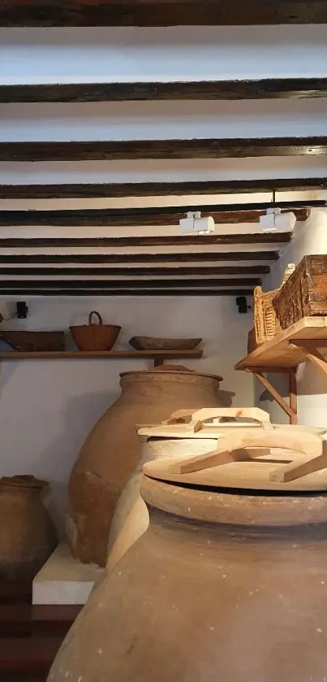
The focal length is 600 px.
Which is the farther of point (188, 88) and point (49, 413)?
point (49, 413)

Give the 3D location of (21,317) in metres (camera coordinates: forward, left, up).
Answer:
(4.26, 1.00, 0.17)

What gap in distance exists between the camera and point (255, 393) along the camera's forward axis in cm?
408

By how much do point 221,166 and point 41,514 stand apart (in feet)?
7.87

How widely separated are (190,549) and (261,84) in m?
1.23

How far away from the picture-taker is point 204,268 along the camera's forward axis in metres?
3.65

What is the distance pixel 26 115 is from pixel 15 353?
2.40 meters

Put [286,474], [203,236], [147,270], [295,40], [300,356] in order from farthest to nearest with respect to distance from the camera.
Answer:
[147,270] → [203,236] → [300,356] → [295,40] → [286,474]

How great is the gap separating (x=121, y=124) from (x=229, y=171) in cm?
53

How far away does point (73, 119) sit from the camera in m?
1.87

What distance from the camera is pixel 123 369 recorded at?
4133mm

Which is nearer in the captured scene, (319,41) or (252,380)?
(319,41)

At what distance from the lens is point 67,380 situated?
13.6 feet

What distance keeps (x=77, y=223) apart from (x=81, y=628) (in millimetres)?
2060

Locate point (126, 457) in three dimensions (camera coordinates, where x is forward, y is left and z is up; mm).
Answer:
(3020, 183, -581)

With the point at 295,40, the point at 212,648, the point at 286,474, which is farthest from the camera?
the point at 295,40

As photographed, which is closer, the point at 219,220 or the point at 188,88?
the point at 188,88

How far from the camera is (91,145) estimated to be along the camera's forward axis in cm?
196

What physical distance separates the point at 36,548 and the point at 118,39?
2856mm

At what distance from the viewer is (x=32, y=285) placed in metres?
4.00

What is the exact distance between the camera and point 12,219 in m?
2.70

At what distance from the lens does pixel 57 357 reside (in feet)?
13.4

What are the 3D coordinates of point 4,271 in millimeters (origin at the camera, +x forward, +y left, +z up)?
(3721, 981, 430)
